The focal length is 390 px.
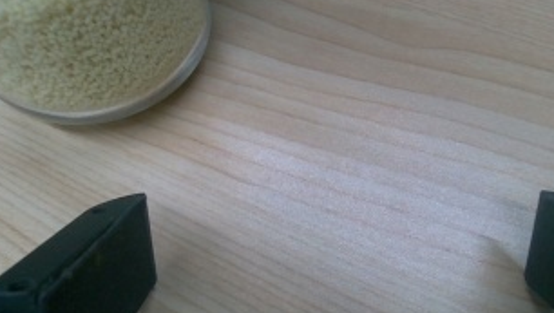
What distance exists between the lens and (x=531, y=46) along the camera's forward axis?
15.3cm

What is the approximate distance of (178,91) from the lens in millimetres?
157

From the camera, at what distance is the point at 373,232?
0.405ft

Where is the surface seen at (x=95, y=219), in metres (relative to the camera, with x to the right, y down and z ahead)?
(-0.036, 0.013, 0.079)

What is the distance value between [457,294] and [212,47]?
129 millimetres

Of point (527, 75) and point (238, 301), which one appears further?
point (527, 75)

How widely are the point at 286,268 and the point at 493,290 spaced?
0.204ft

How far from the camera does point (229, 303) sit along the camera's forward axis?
11.8cm

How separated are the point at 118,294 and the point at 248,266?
5.1 centimetres

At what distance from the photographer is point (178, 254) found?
0.13 meters

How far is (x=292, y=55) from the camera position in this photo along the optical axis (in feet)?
0.53

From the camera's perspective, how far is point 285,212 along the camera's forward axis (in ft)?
0.43

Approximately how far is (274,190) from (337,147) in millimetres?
27

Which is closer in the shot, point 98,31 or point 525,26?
point 98,31

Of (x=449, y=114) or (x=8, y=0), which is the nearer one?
(x=8, y=0)

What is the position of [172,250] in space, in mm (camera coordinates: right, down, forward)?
(-33, 30, 127)

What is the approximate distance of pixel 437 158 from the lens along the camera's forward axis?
0.437ft
